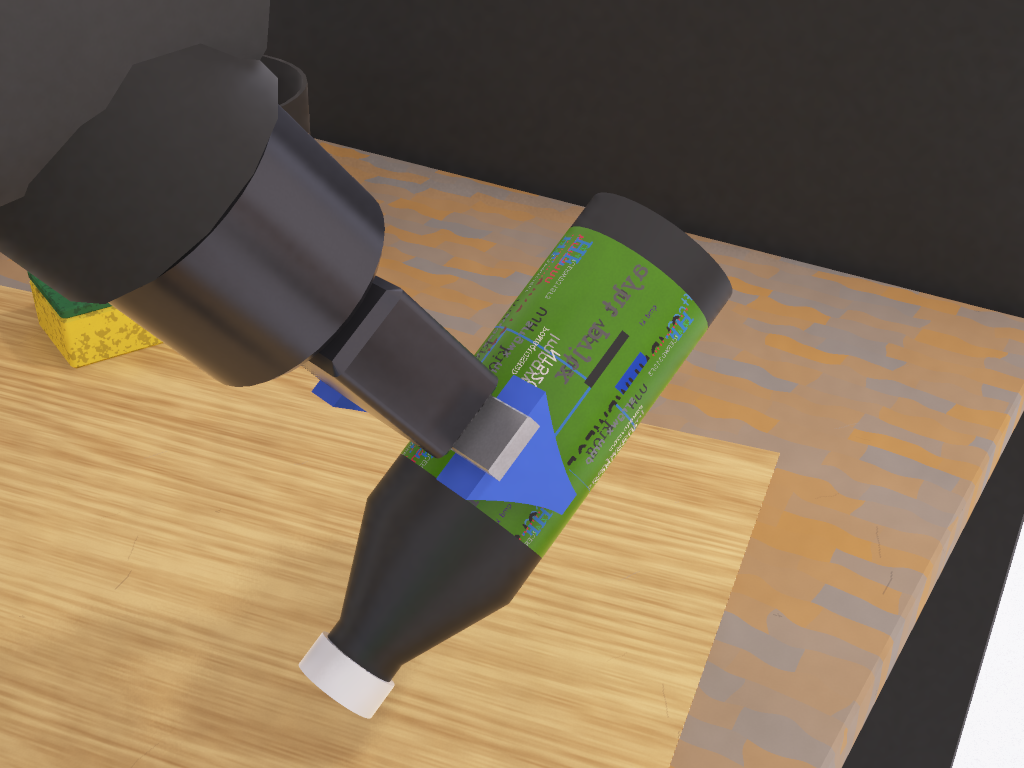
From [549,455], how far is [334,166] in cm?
10.7

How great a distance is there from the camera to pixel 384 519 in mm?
387

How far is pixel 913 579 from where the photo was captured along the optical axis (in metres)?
0.528

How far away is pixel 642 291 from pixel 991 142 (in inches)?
16.21

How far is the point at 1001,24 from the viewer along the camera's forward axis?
26.61 inches

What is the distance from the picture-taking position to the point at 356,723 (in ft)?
1.492

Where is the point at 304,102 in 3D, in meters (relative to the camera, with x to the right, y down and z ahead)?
(-0.138, -0.187, 0.799)

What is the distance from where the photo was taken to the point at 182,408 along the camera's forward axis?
0.640 m

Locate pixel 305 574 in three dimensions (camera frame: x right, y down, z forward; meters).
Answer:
(-0.090, 0.083, 0.527)

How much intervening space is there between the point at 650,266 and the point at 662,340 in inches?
0.97

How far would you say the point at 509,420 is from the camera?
13.43 inches

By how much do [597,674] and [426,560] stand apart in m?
0.130

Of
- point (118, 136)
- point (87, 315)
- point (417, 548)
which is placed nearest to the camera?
point (118, 136)

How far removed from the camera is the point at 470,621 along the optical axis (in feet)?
1.298

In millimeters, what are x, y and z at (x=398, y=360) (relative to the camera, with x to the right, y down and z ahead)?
(-31, -6, 324)

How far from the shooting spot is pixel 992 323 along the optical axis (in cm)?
72.7

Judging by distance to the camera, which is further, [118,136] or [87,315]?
[87,315]

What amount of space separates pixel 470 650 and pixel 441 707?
32 millimetres

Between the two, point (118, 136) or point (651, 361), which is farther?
point (651, 361)

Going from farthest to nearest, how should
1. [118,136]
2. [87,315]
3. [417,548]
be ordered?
[87,315] → [417,548] → [118,136]

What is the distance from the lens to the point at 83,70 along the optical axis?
0.247 meters

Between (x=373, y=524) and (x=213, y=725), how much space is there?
12.4 centimetres
